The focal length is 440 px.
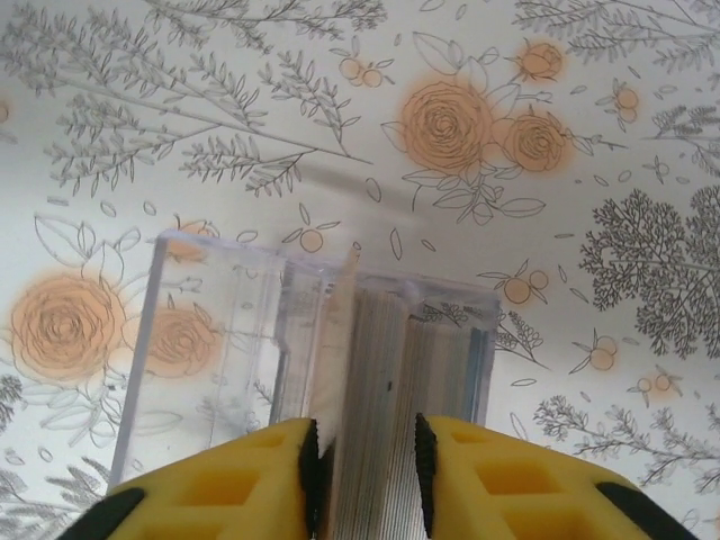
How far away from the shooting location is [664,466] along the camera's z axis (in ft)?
0.614

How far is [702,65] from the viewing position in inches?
8.28

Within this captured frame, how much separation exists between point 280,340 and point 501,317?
9.2 centimetres

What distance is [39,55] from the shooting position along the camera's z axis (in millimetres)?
174

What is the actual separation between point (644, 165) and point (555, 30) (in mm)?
75

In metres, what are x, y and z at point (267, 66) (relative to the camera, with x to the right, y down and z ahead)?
(-0.041, -0.086, 0.185)

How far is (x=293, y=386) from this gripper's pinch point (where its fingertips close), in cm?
8.5

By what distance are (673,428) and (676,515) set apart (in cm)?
3.6

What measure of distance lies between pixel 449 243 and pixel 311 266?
0.059 meters

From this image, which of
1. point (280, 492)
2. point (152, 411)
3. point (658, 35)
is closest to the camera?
point (280, 492)

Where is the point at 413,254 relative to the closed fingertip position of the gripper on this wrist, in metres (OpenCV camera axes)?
(0.020, -0.042, 0.091)

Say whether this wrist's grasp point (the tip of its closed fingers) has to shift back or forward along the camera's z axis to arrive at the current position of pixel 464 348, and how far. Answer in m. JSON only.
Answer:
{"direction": "forward", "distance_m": 0.087}

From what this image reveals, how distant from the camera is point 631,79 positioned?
20.5 cm

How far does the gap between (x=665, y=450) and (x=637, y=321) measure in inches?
2.23

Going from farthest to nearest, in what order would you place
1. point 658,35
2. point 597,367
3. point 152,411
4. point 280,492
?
1. point 658,35
2. point 597,367
3. point 152,411
4. point 280,492

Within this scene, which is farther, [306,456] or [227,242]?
[227,242]

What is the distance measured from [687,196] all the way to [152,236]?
0.778 ft

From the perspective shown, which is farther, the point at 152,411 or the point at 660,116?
the point at 660,116

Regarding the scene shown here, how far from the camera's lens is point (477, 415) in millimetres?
180

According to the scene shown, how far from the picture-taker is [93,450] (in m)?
0.162

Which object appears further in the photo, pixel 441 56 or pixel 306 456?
pixel 441 56

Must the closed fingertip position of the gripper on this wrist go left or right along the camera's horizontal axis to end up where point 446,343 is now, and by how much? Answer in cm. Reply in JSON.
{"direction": "right", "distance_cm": 3.2}

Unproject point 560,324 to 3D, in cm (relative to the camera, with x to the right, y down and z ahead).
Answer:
(8.5, 2.4, 18.8)

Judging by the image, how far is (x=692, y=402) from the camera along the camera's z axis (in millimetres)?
192

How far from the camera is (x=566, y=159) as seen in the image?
19.7 centimetres

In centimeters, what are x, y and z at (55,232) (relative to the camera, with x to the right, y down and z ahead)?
(-11.9, -1.4, 16.8)

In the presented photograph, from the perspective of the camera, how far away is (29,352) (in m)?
0.163
